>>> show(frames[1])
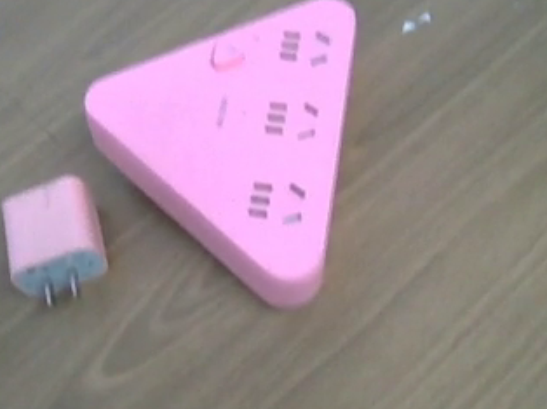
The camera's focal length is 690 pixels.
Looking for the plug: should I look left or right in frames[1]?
Left

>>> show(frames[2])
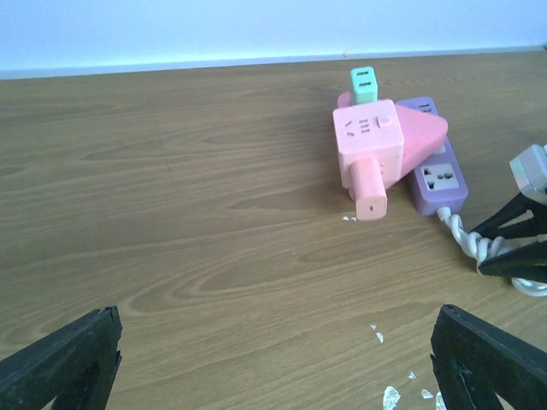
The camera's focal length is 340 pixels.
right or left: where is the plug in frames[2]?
Right

